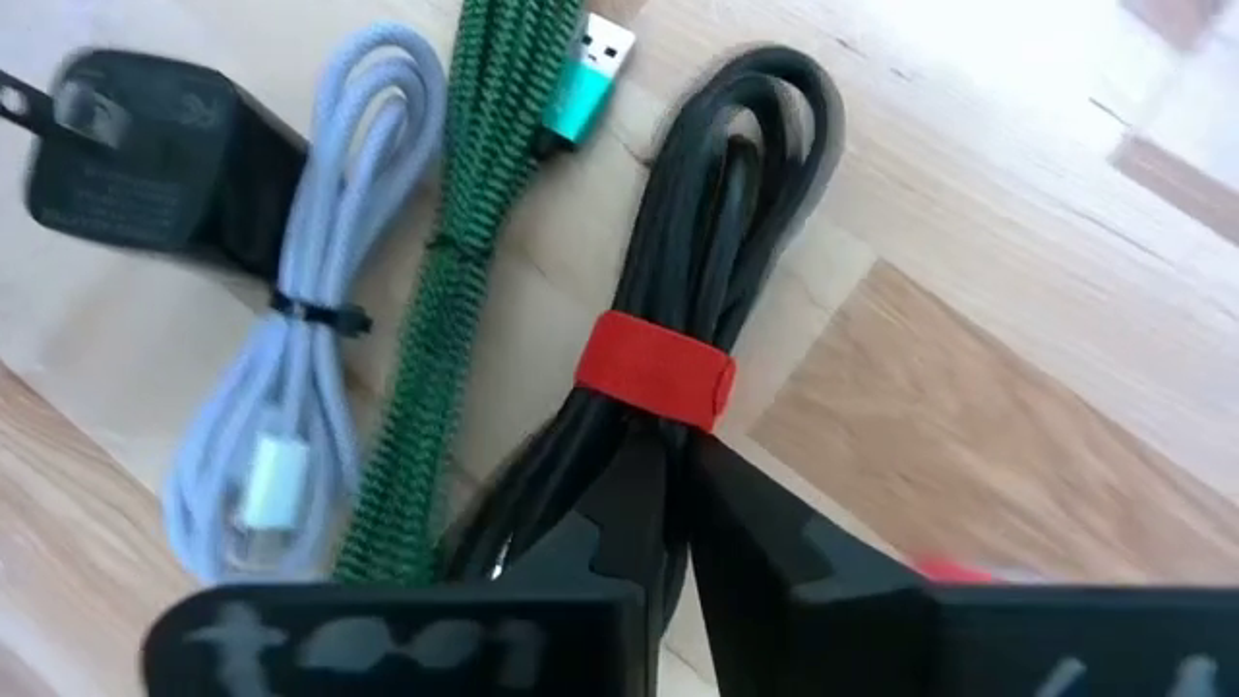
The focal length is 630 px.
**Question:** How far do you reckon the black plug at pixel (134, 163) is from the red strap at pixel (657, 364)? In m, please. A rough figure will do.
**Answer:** 0.09 metres

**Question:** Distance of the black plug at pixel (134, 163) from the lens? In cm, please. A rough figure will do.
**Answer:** 10 centimetres

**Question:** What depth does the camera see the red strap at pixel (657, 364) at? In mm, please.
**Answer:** 106 millimetres

